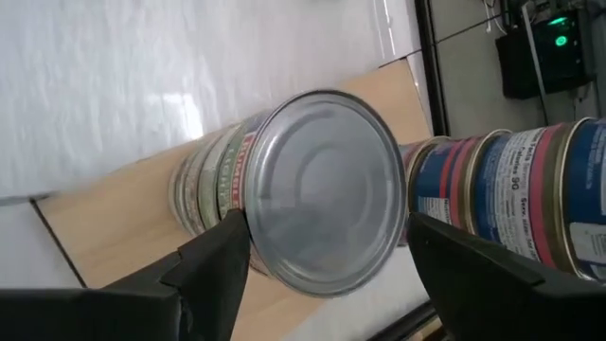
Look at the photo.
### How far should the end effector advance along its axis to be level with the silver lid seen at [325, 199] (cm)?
1.5cm forward.

